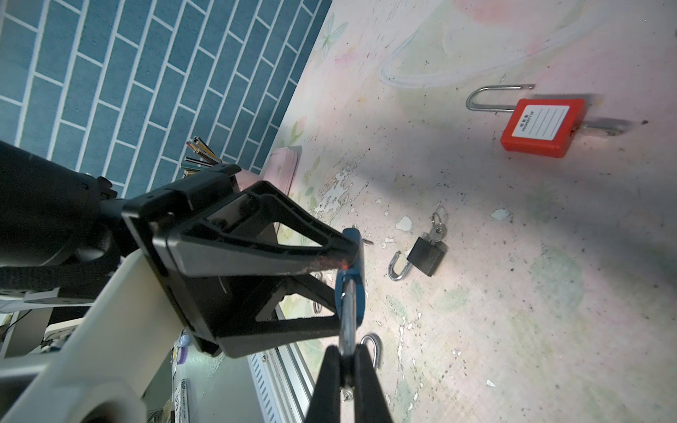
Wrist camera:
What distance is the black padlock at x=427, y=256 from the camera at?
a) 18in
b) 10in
b)
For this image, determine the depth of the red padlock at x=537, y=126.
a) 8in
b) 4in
a)
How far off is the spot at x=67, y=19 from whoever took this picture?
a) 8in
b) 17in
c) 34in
b)
